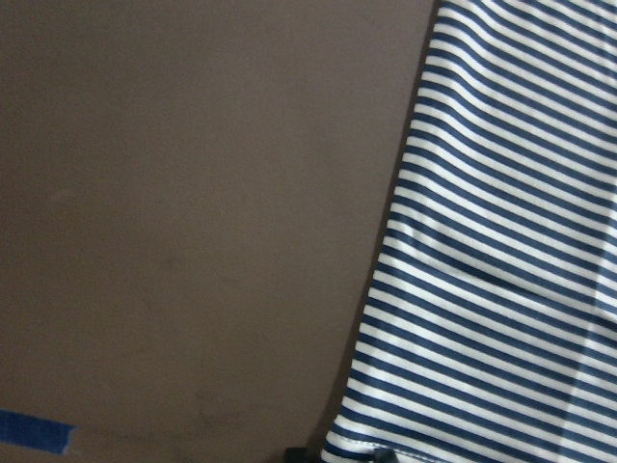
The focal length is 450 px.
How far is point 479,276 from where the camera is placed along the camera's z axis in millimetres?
181

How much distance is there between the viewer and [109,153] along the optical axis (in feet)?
0.53

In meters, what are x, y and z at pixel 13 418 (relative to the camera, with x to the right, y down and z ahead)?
(-0.102, 0.063, 0.153)

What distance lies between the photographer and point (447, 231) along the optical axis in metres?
0.18

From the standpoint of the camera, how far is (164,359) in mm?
160

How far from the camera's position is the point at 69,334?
6.18 inches

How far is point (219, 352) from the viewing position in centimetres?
16.3

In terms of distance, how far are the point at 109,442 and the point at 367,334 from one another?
0.10 meters

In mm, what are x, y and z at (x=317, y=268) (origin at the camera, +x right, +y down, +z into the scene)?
(3, 13, 168)

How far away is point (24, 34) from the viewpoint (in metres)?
0.16

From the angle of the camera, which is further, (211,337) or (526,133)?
(526,133)

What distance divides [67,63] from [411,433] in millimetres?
188

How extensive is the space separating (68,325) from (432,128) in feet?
0.51

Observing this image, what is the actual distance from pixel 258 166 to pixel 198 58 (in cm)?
4.6

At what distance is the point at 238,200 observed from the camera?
16.6 cm

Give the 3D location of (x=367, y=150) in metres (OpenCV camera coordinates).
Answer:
(0.023, -0.032, 0.173)

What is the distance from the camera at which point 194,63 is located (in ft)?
0.55

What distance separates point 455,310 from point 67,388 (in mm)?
146

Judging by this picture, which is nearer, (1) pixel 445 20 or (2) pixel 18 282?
(2) pixel 18 282

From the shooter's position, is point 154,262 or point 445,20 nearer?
point 154,262

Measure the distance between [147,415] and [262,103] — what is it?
4.73 inches
